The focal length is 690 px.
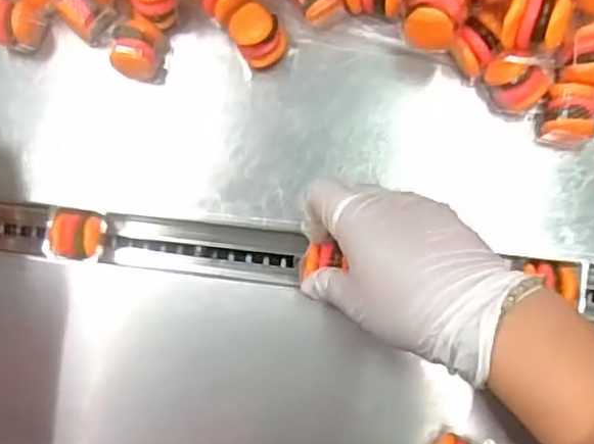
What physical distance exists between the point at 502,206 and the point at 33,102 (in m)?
0.322

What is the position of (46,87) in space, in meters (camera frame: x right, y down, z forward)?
(-0.173, -0.091, 0.478)

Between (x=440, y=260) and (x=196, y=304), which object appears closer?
(x=440, y=260)

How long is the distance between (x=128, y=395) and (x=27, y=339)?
79mm

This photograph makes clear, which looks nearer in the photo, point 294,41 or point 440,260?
point 440,260

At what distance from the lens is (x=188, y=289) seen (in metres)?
0.467

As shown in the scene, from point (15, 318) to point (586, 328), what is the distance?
34.9 centimetres

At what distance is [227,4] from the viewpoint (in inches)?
17.37

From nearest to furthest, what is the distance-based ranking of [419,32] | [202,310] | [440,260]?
[440,260], [419,32], [202,310]

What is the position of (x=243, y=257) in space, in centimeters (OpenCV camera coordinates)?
(-3.9, 2.7, 48.5)

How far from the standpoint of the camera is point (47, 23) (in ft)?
1.546

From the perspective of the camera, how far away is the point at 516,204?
1.496ft

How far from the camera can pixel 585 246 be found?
1.461 ft

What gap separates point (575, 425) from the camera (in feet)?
0.958

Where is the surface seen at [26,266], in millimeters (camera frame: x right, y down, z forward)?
(-183, 31, 450)

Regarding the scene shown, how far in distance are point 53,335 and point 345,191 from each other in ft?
0.730

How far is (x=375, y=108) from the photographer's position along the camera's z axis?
0.454 meters

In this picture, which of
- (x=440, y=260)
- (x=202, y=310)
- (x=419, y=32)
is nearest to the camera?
(x=440, y=260)

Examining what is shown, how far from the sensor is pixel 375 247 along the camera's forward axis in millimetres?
348

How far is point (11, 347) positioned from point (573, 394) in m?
0.349

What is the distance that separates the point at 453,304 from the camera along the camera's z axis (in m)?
0.319

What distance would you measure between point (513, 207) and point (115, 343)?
0.277 m
